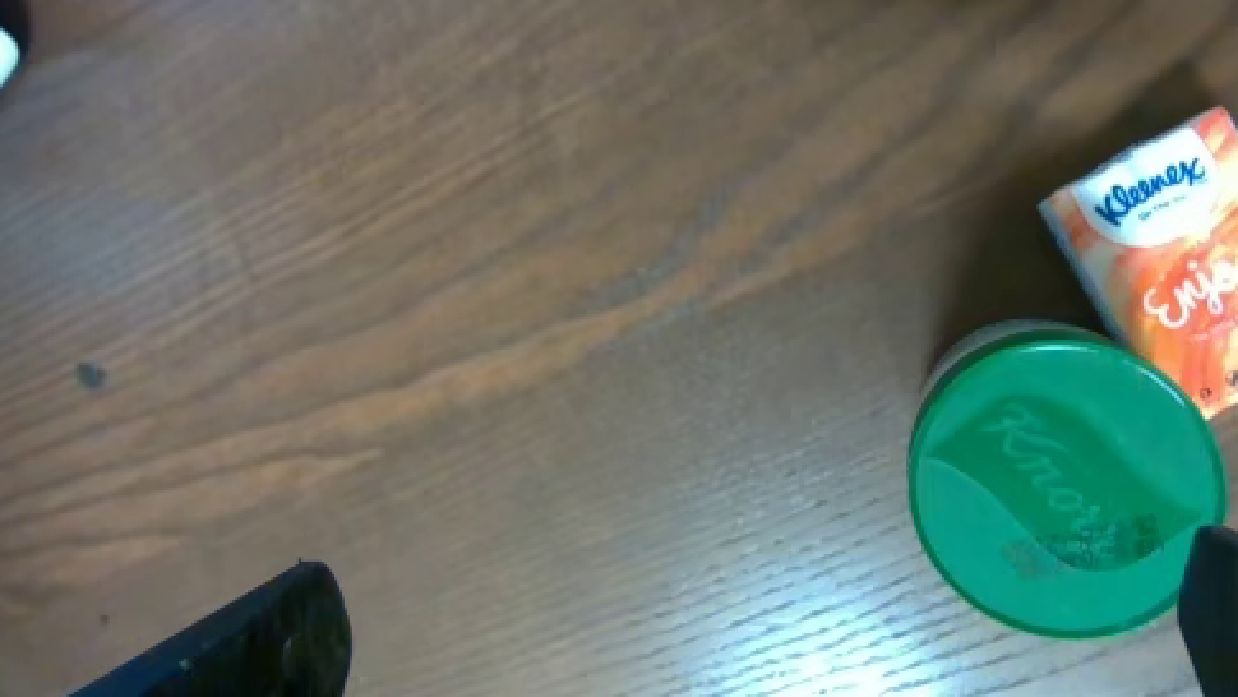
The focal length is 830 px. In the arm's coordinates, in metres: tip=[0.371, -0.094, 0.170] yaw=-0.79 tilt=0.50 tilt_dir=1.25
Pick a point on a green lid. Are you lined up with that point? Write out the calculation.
Green lid: pixel (1065, 458)
Spot straight below the gripper: (878, 431)
Gap right in the image ~ 0.047 m
Gap up in the image ~ 0.006 m (measured in the arm's xy plane; from this camera angle, the point appears below the landing spot)
Image right, in the arm's axes = (cos(yaw), sin(yaw)) = (cos(-0.79), sin(-0.79)) = (0.704, -0.710)
Image up, in the arm's axes = (-sin(yaw), cos(yaw)) = (0.710, 0.704)
Move = gap right * image right + gap up * image up = 0.047 * (0.704, -0.710) + 0.006 * (0.710, 0.704) = (0.037, -0.029) m
Goal = tip + move = (0.371, -0.094) + (0.037, -0.029) = (0.408, -0.123) m
Distance to move = sqrt(0.037**2 + (-0.029)**2) = 0.047 m
Lined up (within 0.02 m)? 0.047 >= 0.02, so no
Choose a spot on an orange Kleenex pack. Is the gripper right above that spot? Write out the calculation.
Orange Kleenex pack: pixel (1172, 228)
Spot straight below the gripper: (878, 431)
Gap right in the image ~ 0.080 m
Gap up in the image ~ 0.060 m
Image right, in the arm's axes = (cos(yaw), sin(yaw)) = (cos(-0.79), sin(-0.79)) = (0.704, -0.710)
Image up, in the arm's axes = (-sin(yaw), cos(yaw)) = (0.710, 0.704)
Move = gap right * image right + gap up * image up = 0.080 * (0.704, -0.710) + 0.060 * (0.710, 0.704) = (0.099, -0.015) m
Goal = tip + move = (0.371, -0.094) + (0.099, -0.015) = (0.470, -0.109) m
Distance to move = sqrt(0.099**2 + (-0.015)**2) = 0.100 m
Lined up (within 0.02 m)? 0.100 >= 0.02, so no
